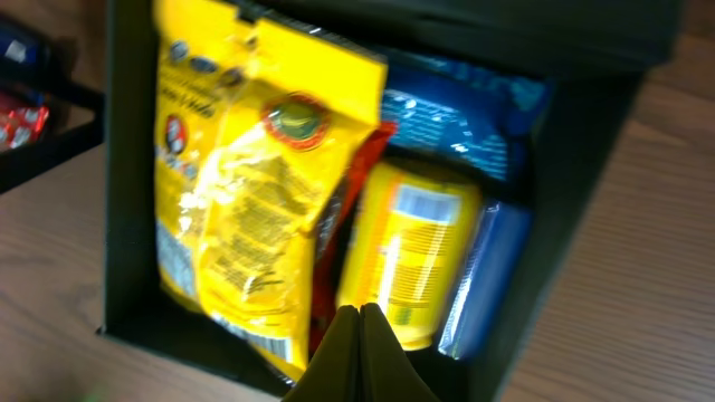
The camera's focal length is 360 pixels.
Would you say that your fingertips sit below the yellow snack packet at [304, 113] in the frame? Yes.
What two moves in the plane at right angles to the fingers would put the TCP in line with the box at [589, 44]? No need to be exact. Aligning the claw with the box at [589, 44] in the gripper's own frame takes 74 mm to the right and 69 mm up.
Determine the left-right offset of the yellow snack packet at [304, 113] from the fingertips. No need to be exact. Compared with the fingertips, the yellow snack packet at [304, 113] sits off to the side by 20 mm to the left.
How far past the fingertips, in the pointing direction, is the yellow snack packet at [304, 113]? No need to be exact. Counting only the direction the gripper points, the yellow snack packet at [304, 113] is ahead of the jaw tips by 70 mm.
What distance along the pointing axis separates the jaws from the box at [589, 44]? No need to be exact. The approach depth from the fingertips to the box at [589, 44] is about 52 mm.
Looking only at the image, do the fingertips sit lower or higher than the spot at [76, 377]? The fingertips are higher in the image.
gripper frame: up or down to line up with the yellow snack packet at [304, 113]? For pointing at the yellow snack packet at [304, 113], the required vertical shift in the end effector's frame is up.
